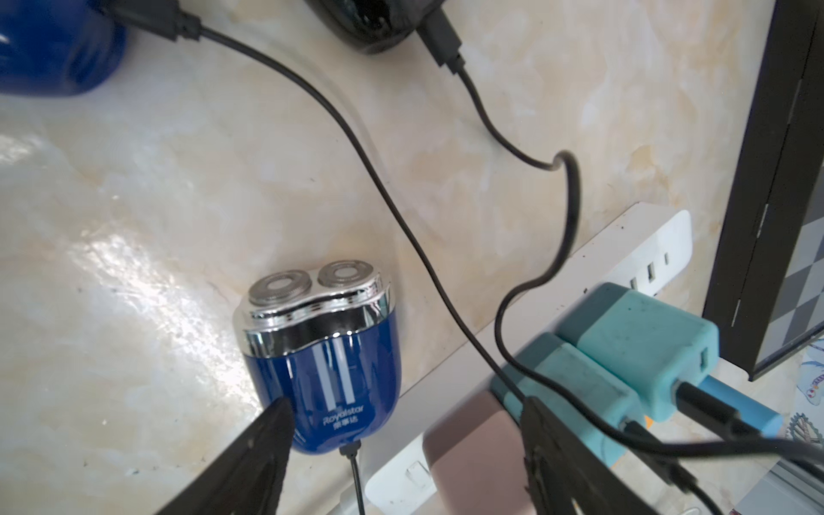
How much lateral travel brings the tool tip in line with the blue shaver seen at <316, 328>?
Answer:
3.0 cm left, roughly.
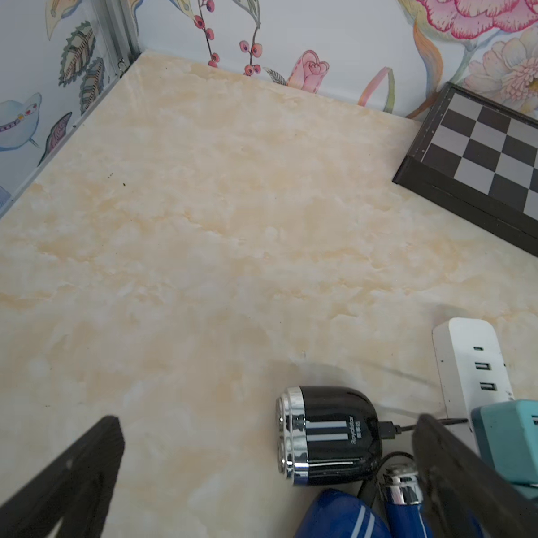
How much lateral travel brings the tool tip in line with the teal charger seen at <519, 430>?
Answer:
14.6 cm right, roughly.
